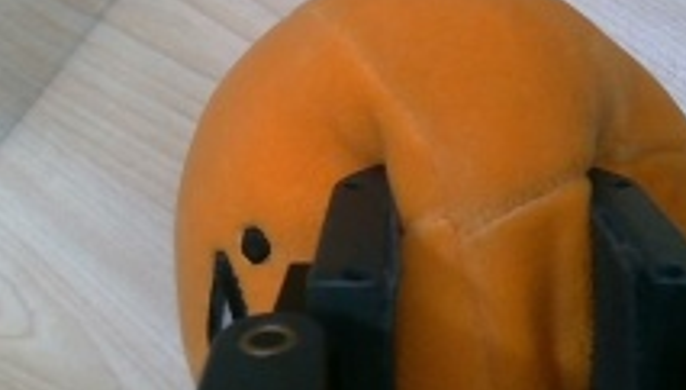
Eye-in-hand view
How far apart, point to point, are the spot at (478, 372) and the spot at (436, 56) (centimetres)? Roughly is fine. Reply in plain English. Between the spot at (478, 372) and the spot at (436, 56), the distance is 4 cm.
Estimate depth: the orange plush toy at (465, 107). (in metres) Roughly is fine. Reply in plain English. Measured from the camera, the orange plush toy at (465, 107) is 0.09 m away.
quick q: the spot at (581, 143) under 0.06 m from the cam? nope
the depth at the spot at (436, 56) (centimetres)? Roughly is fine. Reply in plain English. In this image, the depth of the spot at (436, 56) is roughly 9 cm.
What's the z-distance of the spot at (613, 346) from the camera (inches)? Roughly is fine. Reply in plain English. The spot at (613, 346) sits 3 in from the camera.
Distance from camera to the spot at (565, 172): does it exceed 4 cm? yep
